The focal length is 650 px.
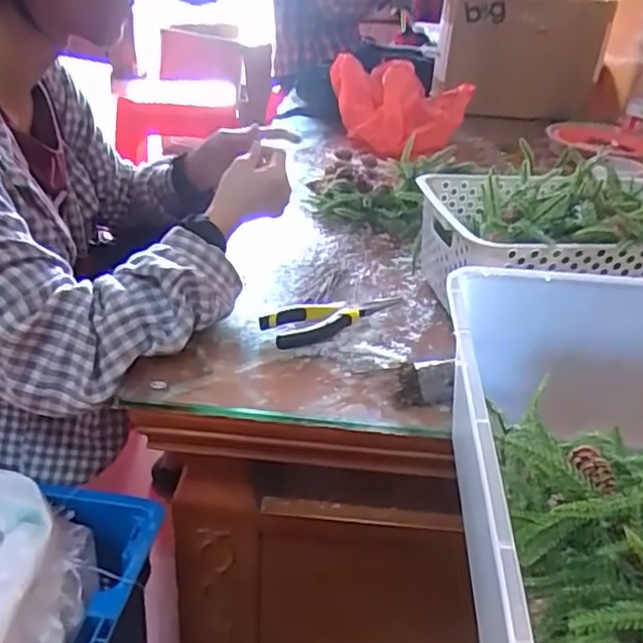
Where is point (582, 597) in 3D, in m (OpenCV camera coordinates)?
(0.143, 0.151, 0.354)

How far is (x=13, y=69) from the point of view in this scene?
0.689 meters

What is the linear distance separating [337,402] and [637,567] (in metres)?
0.268

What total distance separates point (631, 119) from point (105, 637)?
1.445 m

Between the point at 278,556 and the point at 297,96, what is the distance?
133.1cm

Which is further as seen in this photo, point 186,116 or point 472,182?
point 186,116

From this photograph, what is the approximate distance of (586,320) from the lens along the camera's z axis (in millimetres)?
488

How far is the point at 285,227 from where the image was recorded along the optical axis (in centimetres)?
91.4

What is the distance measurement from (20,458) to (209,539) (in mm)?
290

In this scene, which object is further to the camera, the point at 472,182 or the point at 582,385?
the point at 472,182

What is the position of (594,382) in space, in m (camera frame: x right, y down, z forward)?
(0.218, 0.049, 0.518)

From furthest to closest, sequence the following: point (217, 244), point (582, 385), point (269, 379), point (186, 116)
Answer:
1. point (186, 116)
2. point (217, 244)
3. point (269, 379)
4. point (582, 385)

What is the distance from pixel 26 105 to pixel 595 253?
63.8 centimetres

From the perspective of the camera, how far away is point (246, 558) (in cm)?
69.2

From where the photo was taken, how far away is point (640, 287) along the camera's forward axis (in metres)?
0.463

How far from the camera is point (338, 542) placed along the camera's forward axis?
659 millimetres

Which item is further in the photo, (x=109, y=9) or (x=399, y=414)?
(x=109, y=9)

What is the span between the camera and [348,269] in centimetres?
79.9

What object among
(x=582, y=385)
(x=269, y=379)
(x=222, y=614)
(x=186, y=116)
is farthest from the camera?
(x=186, y=116)

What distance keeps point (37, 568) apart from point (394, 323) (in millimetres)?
429

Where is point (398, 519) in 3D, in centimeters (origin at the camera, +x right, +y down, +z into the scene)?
(7.6, 19.5, 63.7)

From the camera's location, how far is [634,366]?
19.94 inches

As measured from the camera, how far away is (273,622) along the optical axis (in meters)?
0.737
